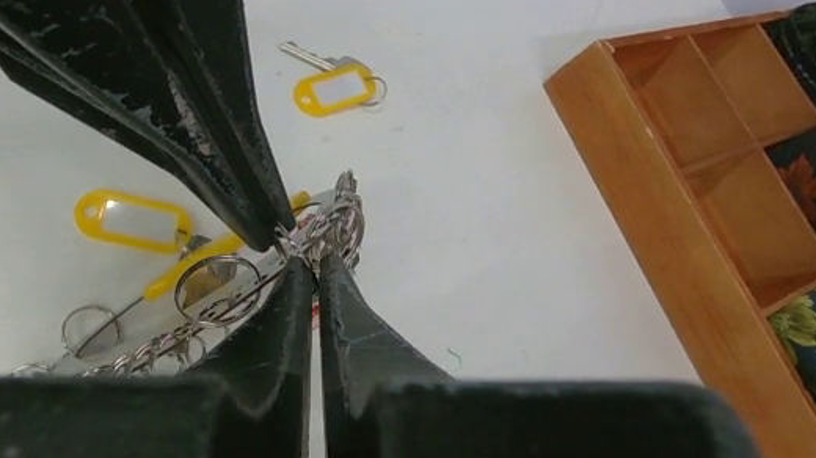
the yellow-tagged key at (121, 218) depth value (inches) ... 10.2
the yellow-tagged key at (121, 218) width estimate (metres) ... 0.021
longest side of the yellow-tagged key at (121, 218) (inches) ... 1.9
